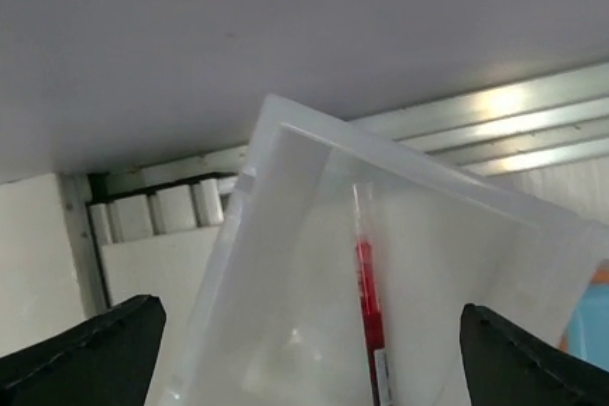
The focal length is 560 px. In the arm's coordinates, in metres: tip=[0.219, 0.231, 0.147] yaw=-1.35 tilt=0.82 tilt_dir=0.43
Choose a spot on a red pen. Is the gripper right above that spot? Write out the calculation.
Red pen: pixel (372, 316)
Spot straight below the gripper: (377, 263)
Offset right in the image ~ -0.002 m
Offset up in the image ~ -0.026 m
Image right, in the arm's axes = (cos(yaw), sin(yaw)) = (cos(-1.35), sin(-1.35)) = (0.219, -0.976)
Image up, in the arm's axes = (-sin(yaw), cos(yaw)) = (0.976, 0.219)
Move = offset right * image right + offset up * image up = -0.002 * (0.219, -0.976) + (-0.026) * (0.976, 0.219) = (-0.026, -0.004) m
Goal = tip + move = (0.219, 0.231) + (-0.026, -0.004) = (0.193, 0.227) m
Length of the move = sqrt((-0.026)**2 + (-0.004)**2) = 0.026 m
Lined up (within 0.02 m)? 0.026 >= 0.02, so no
